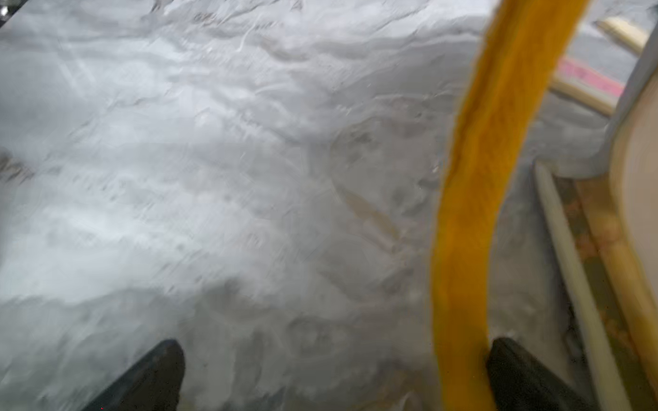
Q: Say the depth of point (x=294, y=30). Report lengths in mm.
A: approx. 260 millimetres
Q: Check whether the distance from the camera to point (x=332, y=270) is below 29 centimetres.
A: yes
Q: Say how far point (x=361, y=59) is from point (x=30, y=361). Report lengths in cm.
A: approx. 24.3 centimetres
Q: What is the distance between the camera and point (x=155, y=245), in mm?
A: approx. 162 millimetres
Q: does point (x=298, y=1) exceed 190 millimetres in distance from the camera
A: yes
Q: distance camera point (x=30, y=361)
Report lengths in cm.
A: approx. 13.7 centimetres
